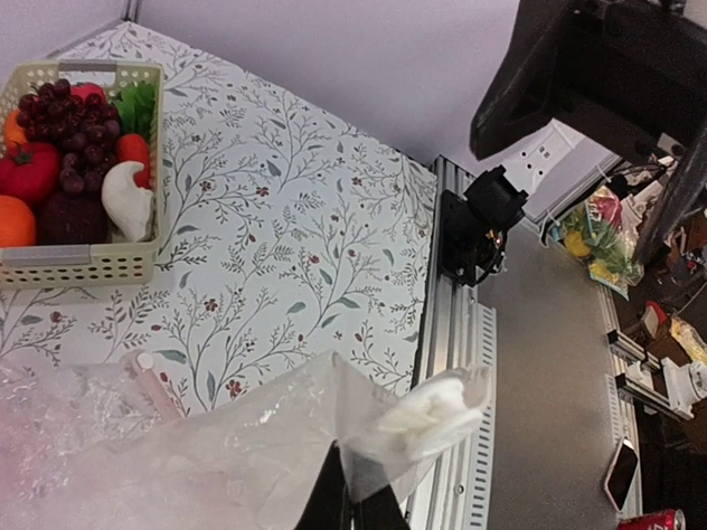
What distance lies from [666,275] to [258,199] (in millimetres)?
4927

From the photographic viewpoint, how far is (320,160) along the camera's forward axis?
22.43 inches

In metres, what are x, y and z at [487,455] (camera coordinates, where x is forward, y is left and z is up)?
(0.416, -0.166, -0.238)

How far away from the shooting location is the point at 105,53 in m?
0.486

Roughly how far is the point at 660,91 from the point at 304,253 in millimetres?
402

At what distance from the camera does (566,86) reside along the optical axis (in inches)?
5.40

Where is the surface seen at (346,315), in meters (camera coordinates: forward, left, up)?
(0.438, 0.008, -0.059)

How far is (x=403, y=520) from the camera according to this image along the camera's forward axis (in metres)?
0.059

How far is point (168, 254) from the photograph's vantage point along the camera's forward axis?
0.374 meters

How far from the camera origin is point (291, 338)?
0.391 metres

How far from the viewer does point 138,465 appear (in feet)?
0.832

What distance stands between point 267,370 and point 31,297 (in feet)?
0.819

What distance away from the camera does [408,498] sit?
34.9 cm

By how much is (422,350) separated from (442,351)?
33 mm

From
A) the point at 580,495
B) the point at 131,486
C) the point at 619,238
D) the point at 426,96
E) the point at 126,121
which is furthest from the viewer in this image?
the point at 619,238

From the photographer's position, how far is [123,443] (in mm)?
258

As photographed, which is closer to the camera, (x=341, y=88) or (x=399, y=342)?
(x=399, y=342)

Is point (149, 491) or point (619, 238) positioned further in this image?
point (619, 238)

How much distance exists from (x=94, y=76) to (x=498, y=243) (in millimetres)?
739

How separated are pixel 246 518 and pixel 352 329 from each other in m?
0.236

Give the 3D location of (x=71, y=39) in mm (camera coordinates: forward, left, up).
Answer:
(475, 513, 407)

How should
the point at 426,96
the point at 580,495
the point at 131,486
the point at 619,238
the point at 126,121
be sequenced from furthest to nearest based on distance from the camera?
the point at 619,238
the point at 426,96
the point at 580,495
the point at 126,121
the point at 131,486

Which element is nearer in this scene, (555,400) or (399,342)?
(399,342)
